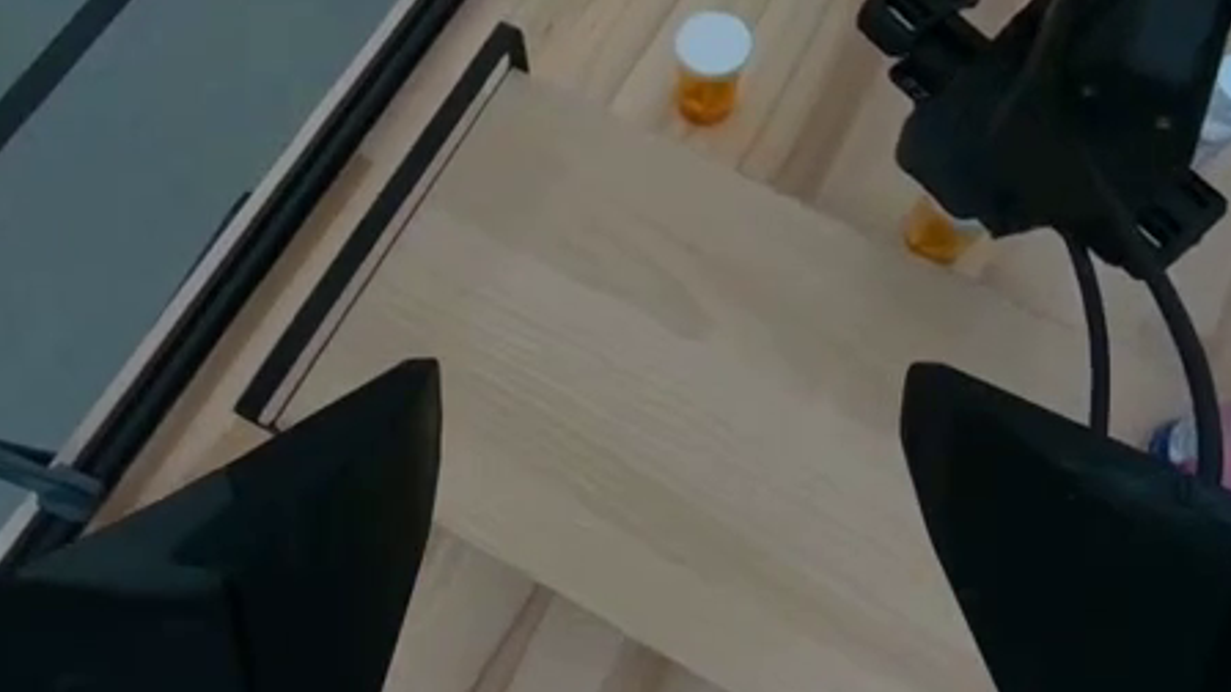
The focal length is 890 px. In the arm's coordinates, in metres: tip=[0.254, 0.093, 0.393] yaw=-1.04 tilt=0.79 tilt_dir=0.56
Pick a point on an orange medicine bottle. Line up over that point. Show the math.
Orange medicine bottle: pixel (715, 39)
Where the gripper would land: (655, 586)
Error right in the image ≈ 0.044 m
Error up in the image ≈ 0.310 m
Image right, in the arm's axes = (cos(yaw), sin(yaw)) = (cos(-1.04), sin(-1.04)) = (0.506, -0.862)
Image up, in the arm's axes = (-sin(yaw), cos(yaw)) = (0.862, 0.506)
Move = error right · image right + error up · image up = 0.044 · (0.506, -0.862) + 0.310 · (0.862, 0.506) = (0.289, 0.119) m
New position = tip + move = (0.254, 0.093) + (0.289, 0.119) = (0.543, 0.212) m
Length of the move = √(0.289² + 0.119²) = 0.313 m
Lined up already (within 0.02 m)? 0.313 ≥ 0.02, so no
